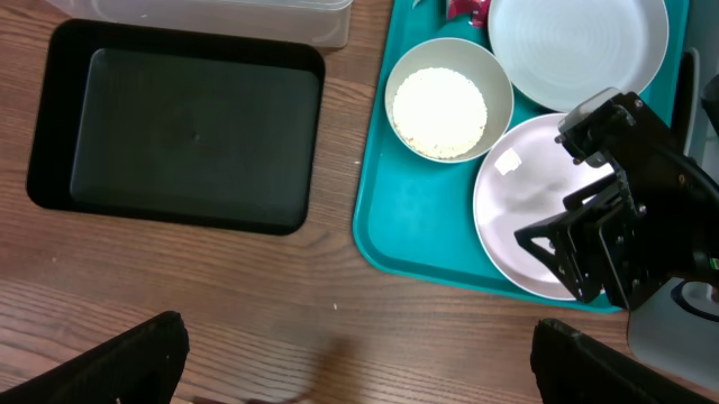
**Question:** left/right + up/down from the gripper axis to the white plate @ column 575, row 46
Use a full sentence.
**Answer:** The in-plane displacement from the gripper axis to the white plate @ column 575, row 46 amounts to 23.1 centimetres to the right and 5.2 centimetres up.

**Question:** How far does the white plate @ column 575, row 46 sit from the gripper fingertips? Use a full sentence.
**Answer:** The gap from the gripper tips to the white plate @ column 575, row 46 is around 42.5 centimetres.

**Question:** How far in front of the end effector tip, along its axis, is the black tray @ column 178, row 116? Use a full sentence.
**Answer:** The axial distance from the jaws to the black tray is 31.6 centimetres.

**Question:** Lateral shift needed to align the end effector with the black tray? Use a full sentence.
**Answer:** Centering the tool tip on the black tray calls for a sideways translation of 19.4 centimetres to the left.

